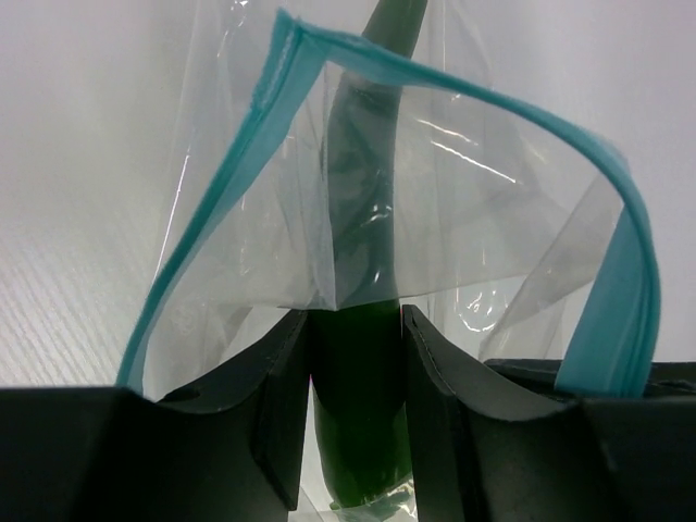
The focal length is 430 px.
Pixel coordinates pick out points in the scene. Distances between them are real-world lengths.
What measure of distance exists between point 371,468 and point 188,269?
122 millimetres

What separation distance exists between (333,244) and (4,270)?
144 millimetres

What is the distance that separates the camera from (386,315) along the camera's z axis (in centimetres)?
12.6

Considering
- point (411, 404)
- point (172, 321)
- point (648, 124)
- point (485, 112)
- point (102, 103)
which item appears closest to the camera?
point (411, 404)

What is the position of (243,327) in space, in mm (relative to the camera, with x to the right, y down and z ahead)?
(-52, 31, 199)

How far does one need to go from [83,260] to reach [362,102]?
13.9cm

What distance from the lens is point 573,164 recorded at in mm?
246

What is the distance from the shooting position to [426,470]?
9.4cm

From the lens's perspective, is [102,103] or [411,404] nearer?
[411,404]

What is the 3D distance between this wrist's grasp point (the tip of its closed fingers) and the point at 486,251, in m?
0.113

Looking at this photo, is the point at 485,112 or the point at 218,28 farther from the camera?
the point at 485,112

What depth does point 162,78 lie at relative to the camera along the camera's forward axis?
178 mm

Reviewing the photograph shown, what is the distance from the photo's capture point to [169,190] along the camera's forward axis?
0.611ft

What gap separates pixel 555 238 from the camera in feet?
0.794

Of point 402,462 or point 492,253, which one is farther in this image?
point 492,253

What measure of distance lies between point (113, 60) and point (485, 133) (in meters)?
0.177

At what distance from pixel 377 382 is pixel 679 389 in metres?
0.075

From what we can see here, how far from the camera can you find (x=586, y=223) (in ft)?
0.811

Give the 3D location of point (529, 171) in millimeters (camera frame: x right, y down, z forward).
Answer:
(98, -51, 237)

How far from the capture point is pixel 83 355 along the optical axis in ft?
0.617

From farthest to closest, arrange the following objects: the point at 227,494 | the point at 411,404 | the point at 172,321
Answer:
the point at 172,321, the point at 411,404, the point at 227,494

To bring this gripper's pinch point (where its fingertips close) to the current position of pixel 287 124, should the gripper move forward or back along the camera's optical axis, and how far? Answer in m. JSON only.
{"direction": "forward", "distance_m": 0.041}

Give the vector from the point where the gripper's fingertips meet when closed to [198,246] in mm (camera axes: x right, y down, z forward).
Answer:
(-72, -26, 45)

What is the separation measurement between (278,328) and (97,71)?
139 millimetres

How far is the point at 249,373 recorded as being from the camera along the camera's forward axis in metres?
0.087

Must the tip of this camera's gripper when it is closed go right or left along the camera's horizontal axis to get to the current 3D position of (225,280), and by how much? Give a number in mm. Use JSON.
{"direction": "left", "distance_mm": 60}

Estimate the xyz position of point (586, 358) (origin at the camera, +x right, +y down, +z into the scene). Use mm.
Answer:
(43, 18, 78)
